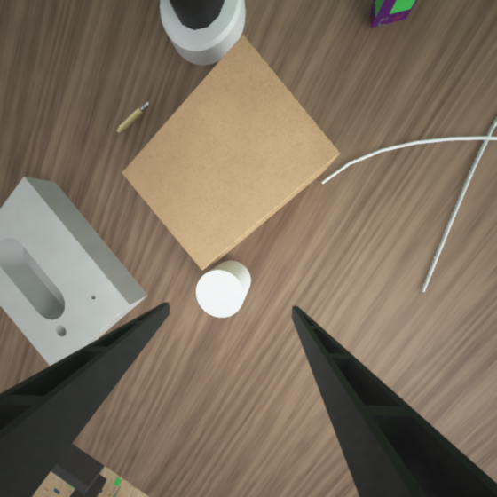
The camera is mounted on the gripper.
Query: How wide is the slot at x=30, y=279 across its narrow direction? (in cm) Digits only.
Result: 5.5
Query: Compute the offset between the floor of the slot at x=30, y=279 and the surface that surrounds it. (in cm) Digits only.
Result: 2.7
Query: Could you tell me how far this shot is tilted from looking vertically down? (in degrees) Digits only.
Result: 11
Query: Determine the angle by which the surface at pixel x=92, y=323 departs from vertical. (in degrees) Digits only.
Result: 90
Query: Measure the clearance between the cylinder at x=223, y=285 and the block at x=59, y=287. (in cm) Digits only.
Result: 10.3
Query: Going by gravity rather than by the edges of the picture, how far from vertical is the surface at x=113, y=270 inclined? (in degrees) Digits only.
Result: 0
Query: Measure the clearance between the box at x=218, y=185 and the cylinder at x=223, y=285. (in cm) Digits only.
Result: 0.5
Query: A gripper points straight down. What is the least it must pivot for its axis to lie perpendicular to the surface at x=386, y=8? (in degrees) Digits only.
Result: 90
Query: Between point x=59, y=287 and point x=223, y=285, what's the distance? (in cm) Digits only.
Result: 23.6
